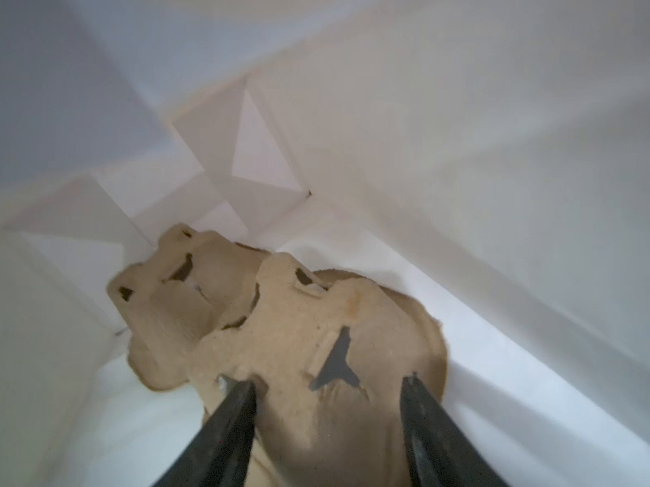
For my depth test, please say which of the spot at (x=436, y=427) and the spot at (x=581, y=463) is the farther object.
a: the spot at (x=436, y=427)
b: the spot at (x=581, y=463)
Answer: b
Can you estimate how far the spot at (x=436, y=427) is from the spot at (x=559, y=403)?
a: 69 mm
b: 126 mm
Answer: b
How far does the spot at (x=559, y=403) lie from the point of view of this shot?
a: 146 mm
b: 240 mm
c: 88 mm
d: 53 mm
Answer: a
